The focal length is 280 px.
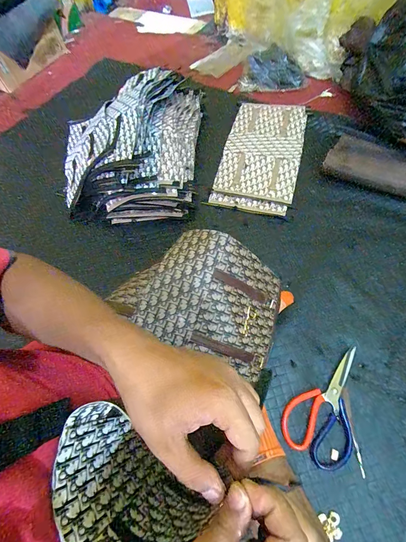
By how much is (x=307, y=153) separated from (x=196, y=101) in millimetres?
391

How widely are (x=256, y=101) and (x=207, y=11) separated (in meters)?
0.828

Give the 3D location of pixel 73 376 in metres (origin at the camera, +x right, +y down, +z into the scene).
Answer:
(-0.130, 0.106, 0.284)

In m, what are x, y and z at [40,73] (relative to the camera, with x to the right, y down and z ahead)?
(-0.714, -0.869, 1.235)

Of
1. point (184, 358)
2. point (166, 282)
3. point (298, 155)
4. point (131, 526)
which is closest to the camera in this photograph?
point (184, 358)

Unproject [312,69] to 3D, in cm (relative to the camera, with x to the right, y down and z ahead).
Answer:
(43.2, -79.4, 111.1)

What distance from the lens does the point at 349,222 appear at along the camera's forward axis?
73.0 cm

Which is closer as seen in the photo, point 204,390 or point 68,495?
point 204,390

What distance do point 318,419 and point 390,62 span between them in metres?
0.941

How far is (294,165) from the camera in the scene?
0.857m

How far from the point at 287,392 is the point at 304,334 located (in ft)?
0.407

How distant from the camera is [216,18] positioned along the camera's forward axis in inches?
49.42

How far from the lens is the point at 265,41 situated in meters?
1.095

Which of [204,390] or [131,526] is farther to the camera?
[131,526]

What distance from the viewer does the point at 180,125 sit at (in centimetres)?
80.3

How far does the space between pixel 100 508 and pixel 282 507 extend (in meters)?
0.190

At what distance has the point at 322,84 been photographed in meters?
1.047

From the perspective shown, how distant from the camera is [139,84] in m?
0.780

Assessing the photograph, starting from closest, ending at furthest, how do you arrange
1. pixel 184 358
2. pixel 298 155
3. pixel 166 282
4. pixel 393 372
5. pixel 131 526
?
pixel 184 358 < pixel 131 526 < pixel 166 282 < pixel 393 372 < pixel 298 155

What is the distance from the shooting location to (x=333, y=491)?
0.472 m

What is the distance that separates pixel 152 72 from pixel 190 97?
0.132m

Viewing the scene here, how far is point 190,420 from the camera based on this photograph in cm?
20.4

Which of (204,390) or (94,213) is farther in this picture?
(94,213)
